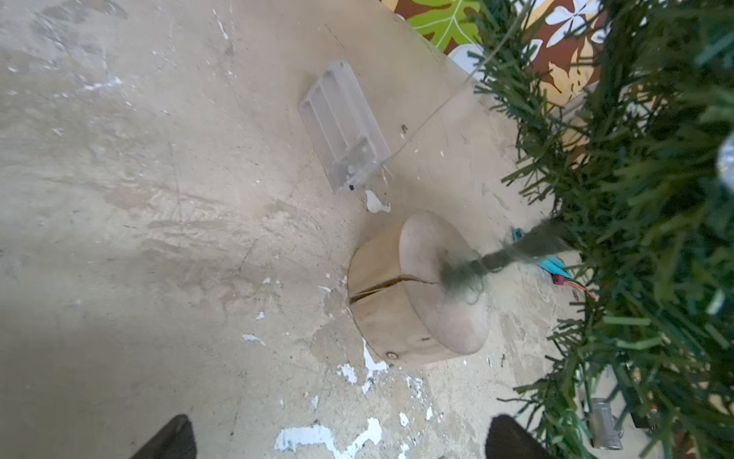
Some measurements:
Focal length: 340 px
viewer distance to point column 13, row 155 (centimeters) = 13.6
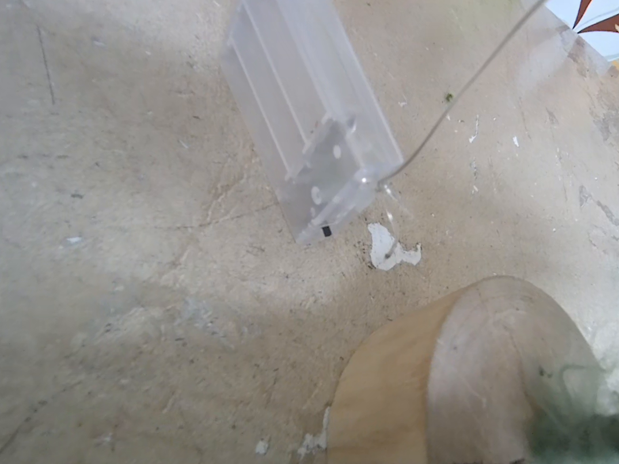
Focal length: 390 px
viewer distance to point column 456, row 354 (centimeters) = 9.5
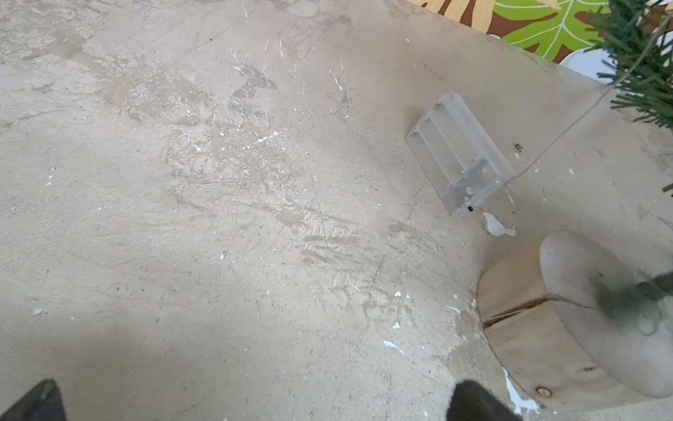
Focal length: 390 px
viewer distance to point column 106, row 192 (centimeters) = 19.8
